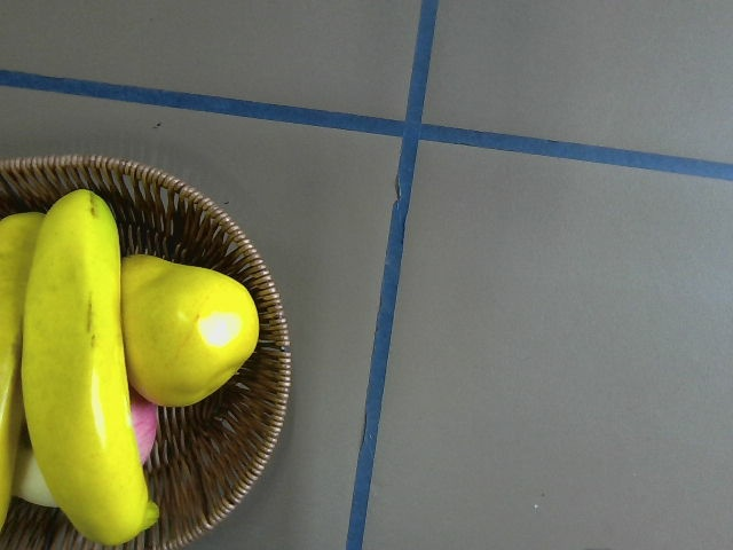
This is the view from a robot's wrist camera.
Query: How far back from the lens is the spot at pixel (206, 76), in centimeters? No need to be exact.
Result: 33 centimeters.
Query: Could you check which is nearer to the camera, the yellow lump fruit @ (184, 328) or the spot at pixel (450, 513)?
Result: the yellow lump fruit @ (184, 328)
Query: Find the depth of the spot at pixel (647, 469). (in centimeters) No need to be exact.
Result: It's about 34 centimeters away.
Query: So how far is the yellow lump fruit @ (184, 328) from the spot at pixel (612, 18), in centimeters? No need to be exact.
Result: Looks like 31 centimeters.
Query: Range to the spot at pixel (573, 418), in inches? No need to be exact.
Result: About 13 inches from the camera.
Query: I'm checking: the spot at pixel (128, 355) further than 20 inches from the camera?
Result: No
